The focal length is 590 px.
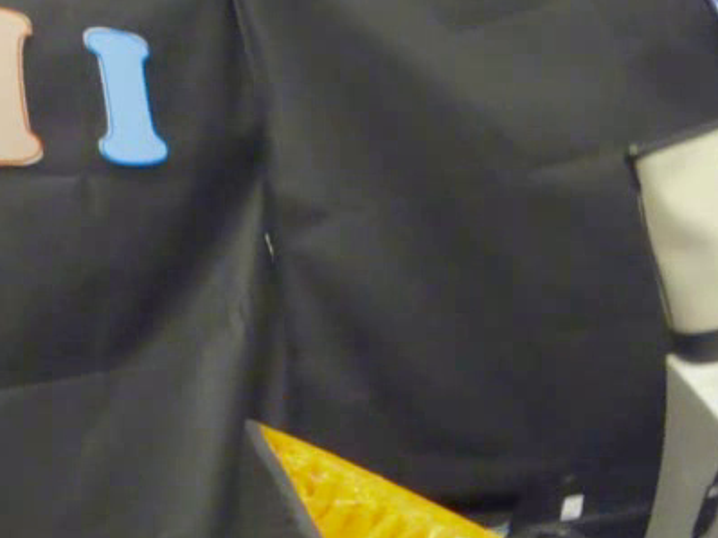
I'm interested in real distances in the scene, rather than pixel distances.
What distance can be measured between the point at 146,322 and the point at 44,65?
52.2 centimetres

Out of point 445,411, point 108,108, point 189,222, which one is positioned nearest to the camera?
point 108,108

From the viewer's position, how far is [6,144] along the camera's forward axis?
715mm

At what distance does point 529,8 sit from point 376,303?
80.8 centimetres

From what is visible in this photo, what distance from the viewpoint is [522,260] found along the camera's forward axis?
119.0 centimetres

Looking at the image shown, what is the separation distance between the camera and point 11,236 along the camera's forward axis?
2.369 ft

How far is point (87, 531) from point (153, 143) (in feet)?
2.481

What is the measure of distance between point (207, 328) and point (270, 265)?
257 mm

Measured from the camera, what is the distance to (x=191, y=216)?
102.3cm

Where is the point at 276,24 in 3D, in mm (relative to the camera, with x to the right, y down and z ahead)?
(-167, -684, 1334)

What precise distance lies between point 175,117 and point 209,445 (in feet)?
2.250

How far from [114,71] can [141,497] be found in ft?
2.739

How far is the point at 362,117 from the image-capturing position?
1.287 metres

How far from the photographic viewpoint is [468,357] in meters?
1.229

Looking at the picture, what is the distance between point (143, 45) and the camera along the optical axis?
3.186 ft

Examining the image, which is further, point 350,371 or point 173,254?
point 350,371

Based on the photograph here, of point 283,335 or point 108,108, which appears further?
point 283,335

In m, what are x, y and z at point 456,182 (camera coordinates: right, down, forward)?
(0.213, -0.197, 1.232)

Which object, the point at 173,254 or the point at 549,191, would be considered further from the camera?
the point at 549,191

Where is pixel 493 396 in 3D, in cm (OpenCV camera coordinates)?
(30.3, 30.3, 121.2)

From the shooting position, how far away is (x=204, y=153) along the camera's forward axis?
107.8 centimetres

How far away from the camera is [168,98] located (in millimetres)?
1014

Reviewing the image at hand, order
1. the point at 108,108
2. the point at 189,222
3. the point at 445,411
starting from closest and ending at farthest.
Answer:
the point at 108,108
the point at 189,222
the point at 445,411
